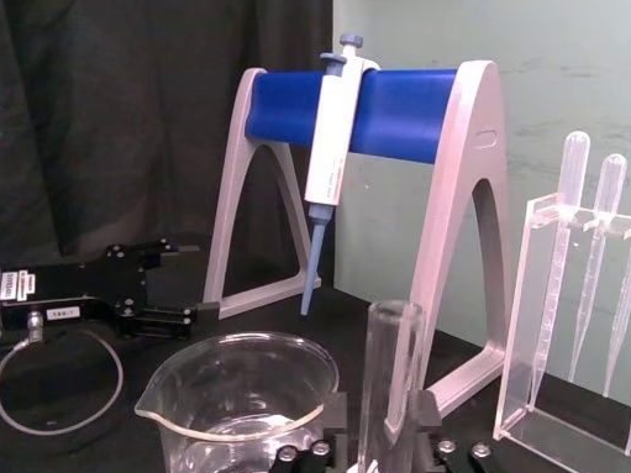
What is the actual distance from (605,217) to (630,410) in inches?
8.12

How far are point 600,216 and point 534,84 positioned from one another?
0.462 m

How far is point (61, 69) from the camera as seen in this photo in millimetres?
711

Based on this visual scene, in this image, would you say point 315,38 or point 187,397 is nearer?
point 187,397

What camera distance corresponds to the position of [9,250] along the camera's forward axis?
727 millimetres

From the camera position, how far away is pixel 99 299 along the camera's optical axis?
0.366m

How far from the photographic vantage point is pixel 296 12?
84.6cm

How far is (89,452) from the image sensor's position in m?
0.365

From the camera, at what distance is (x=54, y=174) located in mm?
742

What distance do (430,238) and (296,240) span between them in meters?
0.316

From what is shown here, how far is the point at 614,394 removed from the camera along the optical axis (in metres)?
0.687

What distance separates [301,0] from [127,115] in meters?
0.349

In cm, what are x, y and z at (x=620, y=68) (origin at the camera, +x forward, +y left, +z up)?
(60.2, -38.9, 21.5)

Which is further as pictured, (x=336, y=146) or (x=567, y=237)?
(x=336, y=146)

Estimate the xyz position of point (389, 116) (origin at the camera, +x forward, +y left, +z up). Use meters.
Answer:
(0.385, -0.059, 0.095)

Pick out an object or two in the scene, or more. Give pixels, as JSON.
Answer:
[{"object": "tube", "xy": [392, 369]}]

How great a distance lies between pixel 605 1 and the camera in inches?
23.56

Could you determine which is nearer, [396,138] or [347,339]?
[396,138]
